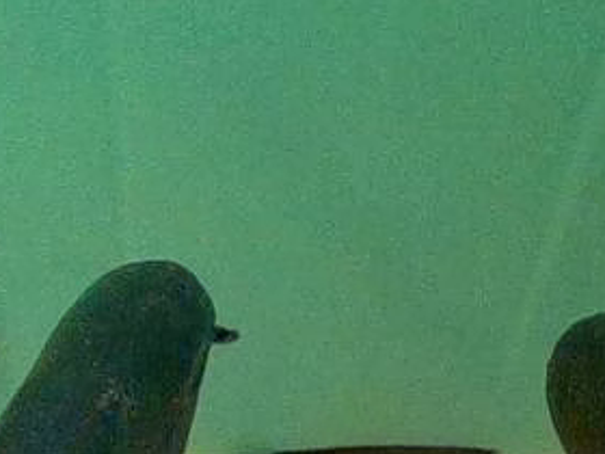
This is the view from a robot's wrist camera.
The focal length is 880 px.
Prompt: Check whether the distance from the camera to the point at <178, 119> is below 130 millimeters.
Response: nope

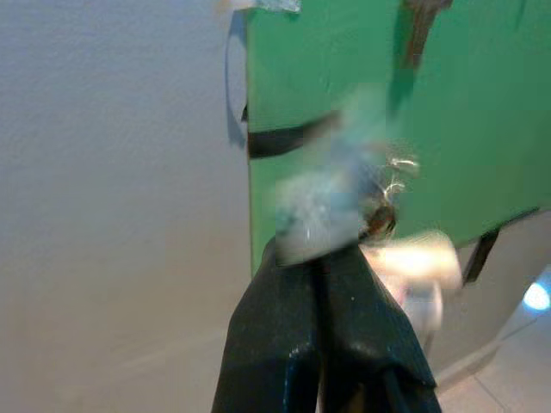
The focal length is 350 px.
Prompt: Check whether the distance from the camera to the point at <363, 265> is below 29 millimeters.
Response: nope

